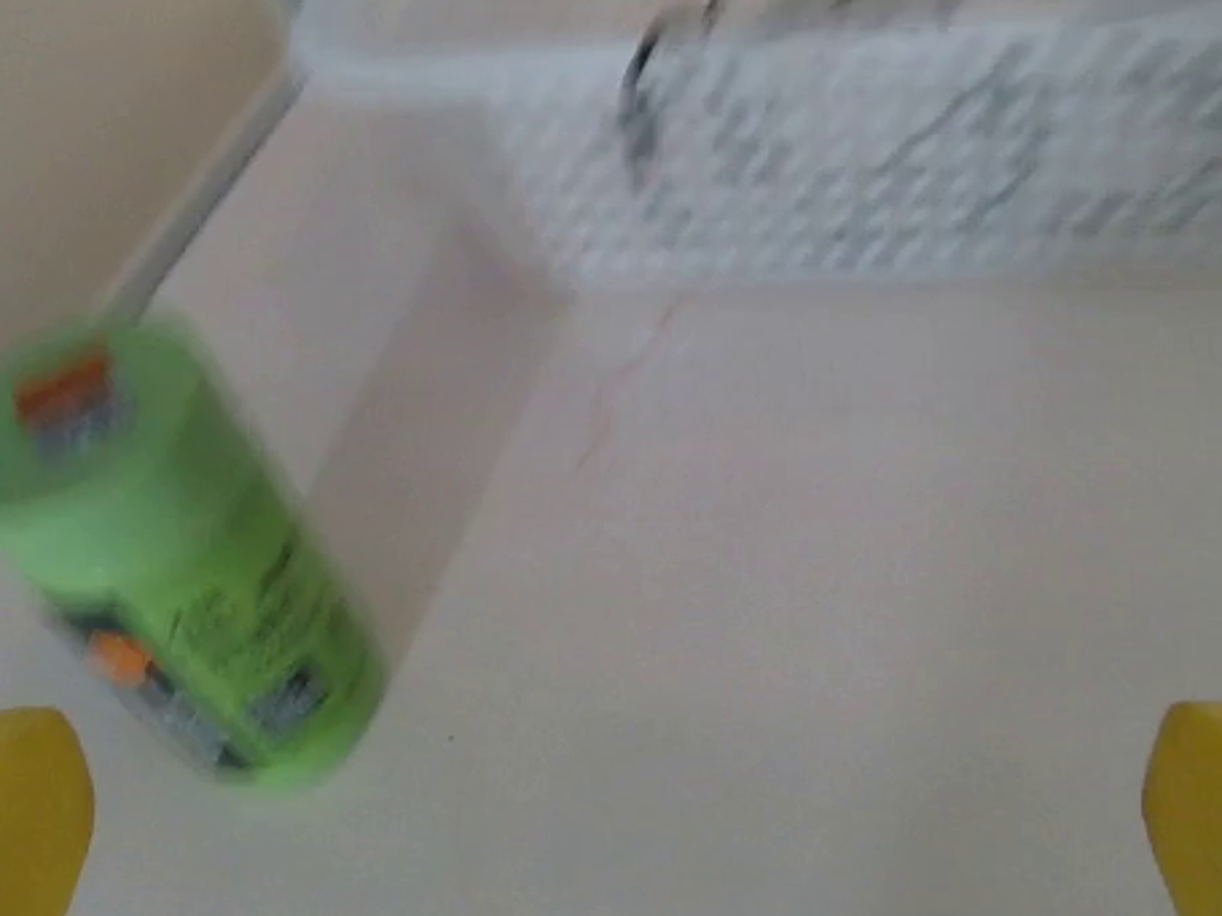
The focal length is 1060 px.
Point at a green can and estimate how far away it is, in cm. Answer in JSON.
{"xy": [95, 452], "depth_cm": 17.3}
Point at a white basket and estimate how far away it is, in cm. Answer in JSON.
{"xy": [1158, 41], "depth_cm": 21.6}
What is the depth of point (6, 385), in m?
0.186
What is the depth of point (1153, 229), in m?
0.281
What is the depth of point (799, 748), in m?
0.227
